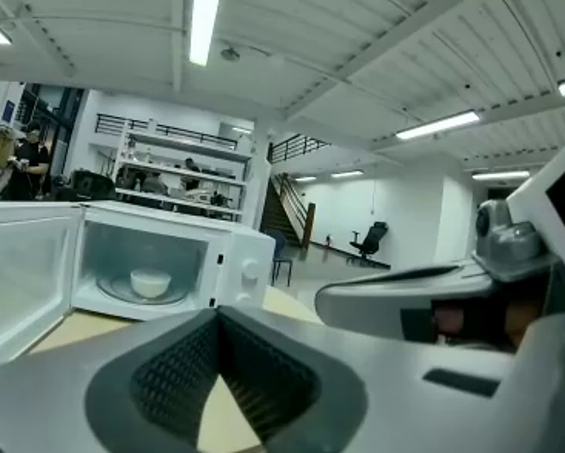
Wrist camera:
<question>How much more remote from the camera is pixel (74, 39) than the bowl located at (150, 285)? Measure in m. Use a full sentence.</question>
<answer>With the bowl located at (150, 285) set to zero depth, pixel (74, 39) sits at 1.10 m.</answer>
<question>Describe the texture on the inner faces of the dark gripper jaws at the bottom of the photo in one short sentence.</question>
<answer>The inner faces are covered in a grid-like pattern of small raised bumps or dimples.</answer>
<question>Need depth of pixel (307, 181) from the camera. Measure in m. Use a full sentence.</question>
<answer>Relative to the camera, pixel (307, 181) sits at a depth of 5.80 m.</answer>
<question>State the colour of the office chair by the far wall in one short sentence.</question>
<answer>The office chair is black.</answer>
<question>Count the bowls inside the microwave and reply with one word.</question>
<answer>One</answer>
